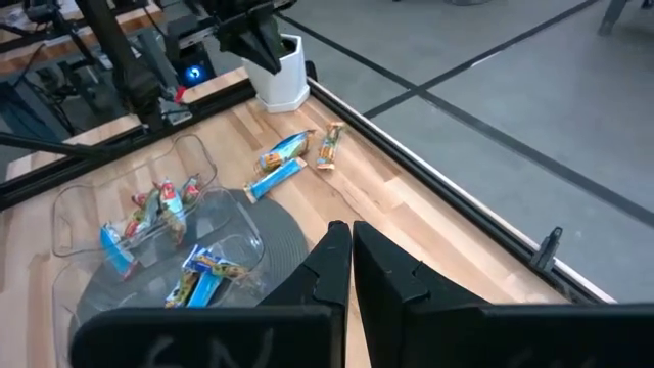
Which object has the greater depth, the point at (20,280) or the point at (626,191)?
=> The point at (626,191).
Which one is closer to the lens, the point at (187,284) or the point at (37,172), in this image?
=> The point at (187,284).
What distance separates the point at (187,284) from the point at (626,191)? [centimetres]
=> 186.6 centimetres.
The point at (527,184) vs the point at (249,296): is the first one nearer the camera? Answer yes or no.
=> No.
I'd like to know the distance between the point at (249,296) and the point at (20,280). [centimetres]
=> 42.7 centimetres.
